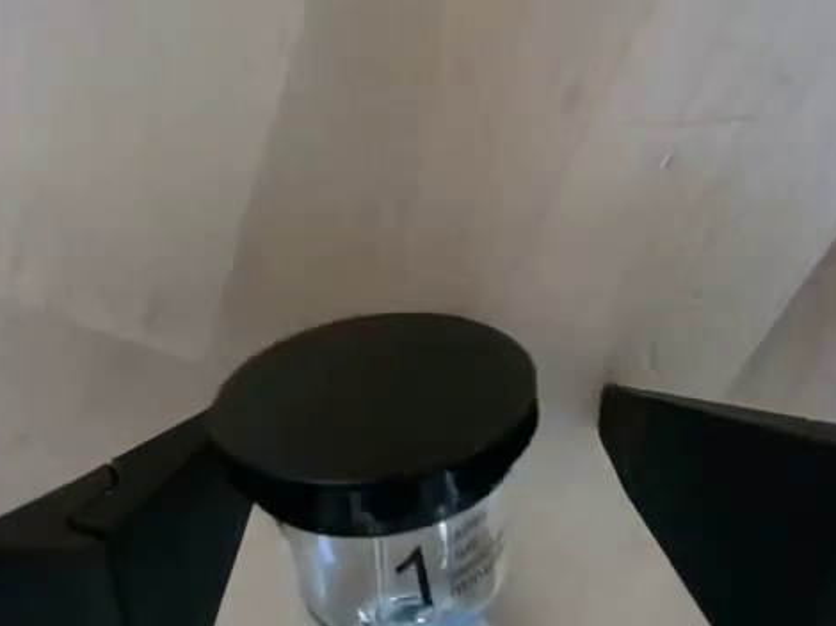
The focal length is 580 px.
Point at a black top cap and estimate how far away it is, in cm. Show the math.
Pixel: (376, 415)
Edges: (220, 453), (533, 396)
Apparent size = √((533 − 220)² + (453 − 396)²) = 318 px
Actual size ≈ 4.4 cm
Depth = focal length × actual size / apparent size = 580 × 4.4 / 318 = 8.0 cm
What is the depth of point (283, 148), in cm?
9.3
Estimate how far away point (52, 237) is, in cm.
10.1
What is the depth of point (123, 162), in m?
0.10
